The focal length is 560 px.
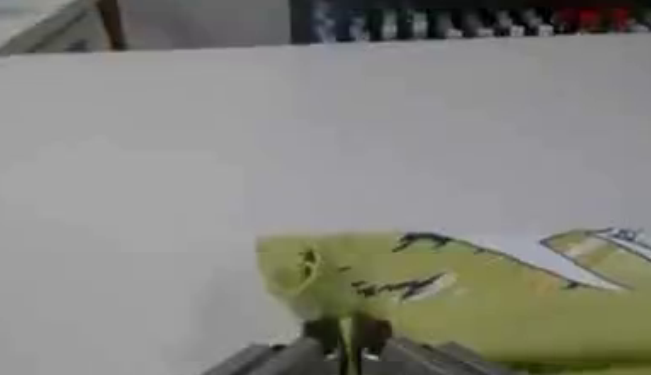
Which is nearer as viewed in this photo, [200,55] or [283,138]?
[283,138]

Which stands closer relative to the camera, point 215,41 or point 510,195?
point 510,195

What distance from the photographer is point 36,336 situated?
0.251 m

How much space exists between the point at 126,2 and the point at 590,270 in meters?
1.861

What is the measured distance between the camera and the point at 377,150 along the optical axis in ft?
1.288

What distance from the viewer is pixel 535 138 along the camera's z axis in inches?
15.74

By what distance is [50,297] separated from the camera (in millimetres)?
273

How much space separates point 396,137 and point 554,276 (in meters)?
0.169

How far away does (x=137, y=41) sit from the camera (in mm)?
1901

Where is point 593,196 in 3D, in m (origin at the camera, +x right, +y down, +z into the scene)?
(0.159, 0.006, 0.337)

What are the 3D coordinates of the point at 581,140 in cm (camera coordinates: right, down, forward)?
(17.8, -3.3, 39.5)

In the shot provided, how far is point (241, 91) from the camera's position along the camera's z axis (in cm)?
49.1

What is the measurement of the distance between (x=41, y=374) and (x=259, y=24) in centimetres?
174.5

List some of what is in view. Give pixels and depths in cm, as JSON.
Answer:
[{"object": "T-shirt", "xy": [617, 333], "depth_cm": 23.8}]

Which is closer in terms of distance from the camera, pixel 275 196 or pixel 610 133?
pixel 275 196

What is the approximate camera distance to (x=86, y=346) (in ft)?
0.804

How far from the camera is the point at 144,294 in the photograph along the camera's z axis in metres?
0.273

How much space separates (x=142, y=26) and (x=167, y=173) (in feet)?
5.469
